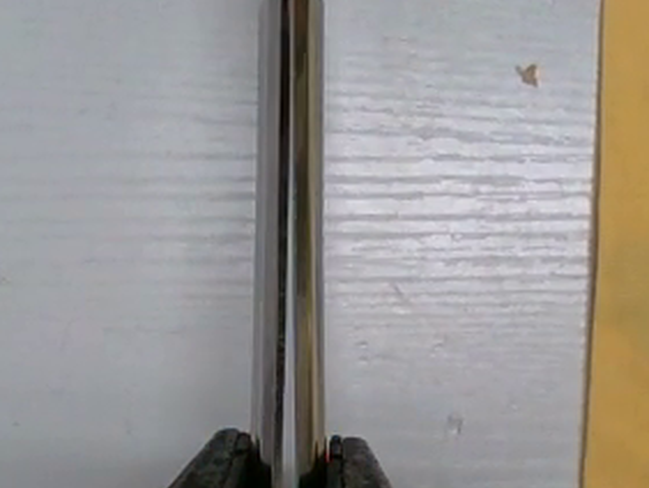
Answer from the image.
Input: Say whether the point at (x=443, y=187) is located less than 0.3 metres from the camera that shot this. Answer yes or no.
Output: Yes
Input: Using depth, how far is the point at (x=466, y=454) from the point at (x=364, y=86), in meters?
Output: 0.079
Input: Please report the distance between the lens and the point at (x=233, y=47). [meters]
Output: 0.194
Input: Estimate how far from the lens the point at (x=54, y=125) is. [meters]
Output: 0.192
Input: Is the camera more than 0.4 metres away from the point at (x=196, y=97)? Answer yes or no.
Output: No
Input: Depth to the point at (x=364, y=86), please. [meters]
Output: 0.193
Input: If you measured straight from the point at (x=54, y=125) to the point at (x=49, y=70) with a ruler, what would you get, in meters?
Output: 0.012
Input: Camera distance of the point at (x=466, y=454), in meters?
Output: 0.183
